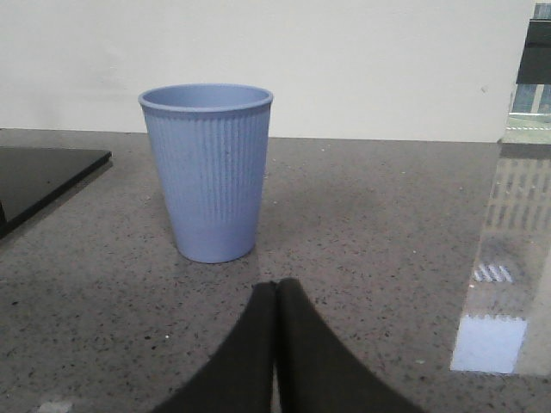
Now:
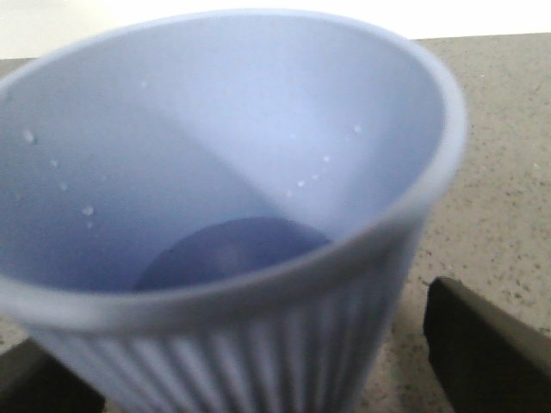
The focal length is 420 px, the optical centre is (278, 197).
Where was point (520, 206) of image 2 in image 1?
[359, 198]
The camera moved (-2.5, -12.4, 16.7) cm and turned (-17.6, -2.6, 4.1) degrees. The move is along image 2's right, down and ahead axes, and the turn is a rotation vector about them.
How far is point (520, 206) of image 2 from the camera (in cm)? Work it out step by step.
Match in image 1: (359, 198)
Lens distortion: small
Corrected for the turn = (359, 198) rotated by (17.6, 2.6, -4.1) degrees = (379, 57)
Parallax in y = 57 - 206 = -149 px
Pixels from centre = 57 - 197 = -140 px
Depth = (focal length × move down - pixels from centre × move ahead) / parallax = (420 × (-12.4) - (-140) × 16.7) / (-149) = (-5208 - (-2338)) / (-149) = -2870 / (-149) = 19.3 cm
